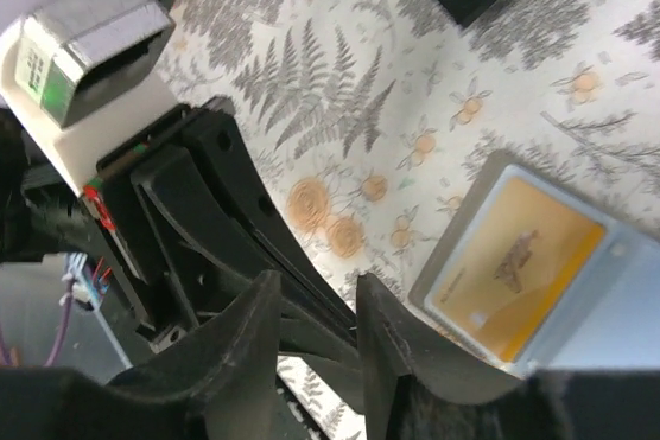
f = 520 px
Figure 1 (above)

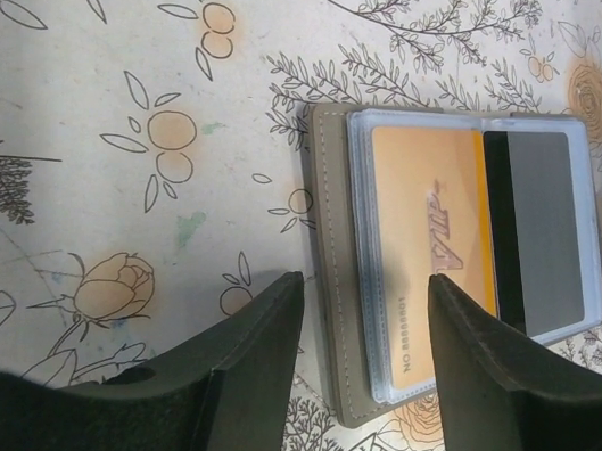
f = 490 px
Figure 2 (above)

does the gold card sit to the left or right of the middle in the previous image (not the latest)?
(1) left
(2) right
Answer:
(2)
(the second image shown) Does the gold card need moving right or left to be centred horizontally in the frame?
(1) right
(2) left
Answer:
(2)
